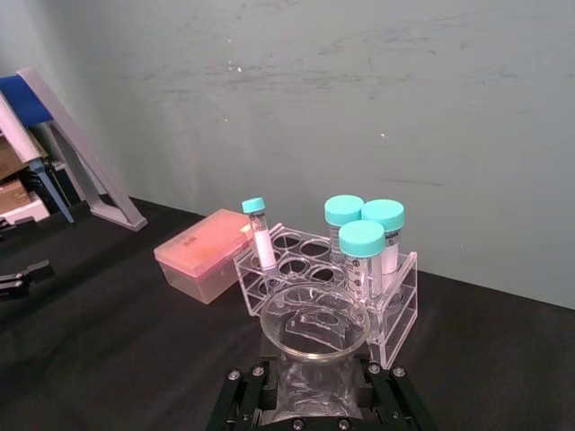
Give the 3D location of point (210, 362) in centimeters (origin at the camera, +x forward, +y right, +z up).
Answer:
(34.1, -7.4, -14.2)

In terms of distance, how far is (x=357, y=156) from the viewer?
70.7 cm

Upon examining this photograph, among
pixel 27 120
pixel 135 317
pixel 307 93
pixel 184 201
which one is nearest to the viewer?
pixel 135 317

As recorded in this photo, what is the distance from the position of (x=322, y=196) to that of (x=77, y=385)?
591 mm

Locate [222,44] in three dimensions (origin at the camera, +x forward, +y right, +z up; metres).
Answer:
(0.770, -0.142, 0.377)

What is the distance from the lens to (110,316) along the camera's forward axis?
0.425 meters

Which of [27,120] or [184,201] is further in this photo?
[184,201]

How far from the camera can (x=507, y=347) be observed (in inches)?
11.69

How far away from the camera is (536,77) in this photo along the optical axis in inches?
18.82

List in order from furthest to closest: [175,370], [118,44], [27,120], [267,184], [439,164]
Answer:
[118,44] > [267,184] > [439,164] > [27,120] > [175,370]

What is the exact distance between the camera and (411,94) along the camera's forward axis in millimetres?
587

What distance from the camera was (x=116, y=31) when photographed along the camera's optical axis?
0.970m

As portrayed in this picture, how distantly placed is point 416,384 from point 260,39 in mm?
667

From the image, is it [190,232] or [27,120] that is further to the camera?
[27,120]

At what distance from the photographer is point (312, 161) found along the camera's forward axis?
2.566 ft

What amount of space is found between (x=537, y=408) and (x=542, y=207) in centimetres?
40.1

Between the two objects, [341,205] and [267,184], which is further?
[267,184]

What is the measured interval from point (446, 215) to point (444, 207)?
0.015 meters

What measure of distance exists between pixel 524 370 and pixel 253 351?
0.755 ft

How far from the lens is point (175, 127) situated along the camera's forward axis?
40.43 inches

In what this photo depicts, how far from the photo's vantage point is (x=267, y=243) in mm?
349

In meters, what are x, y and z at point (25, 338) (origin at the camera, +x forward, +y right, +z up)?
(0.419, -0.313, -0.146)

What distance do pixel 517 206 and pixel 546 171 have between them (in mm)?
71
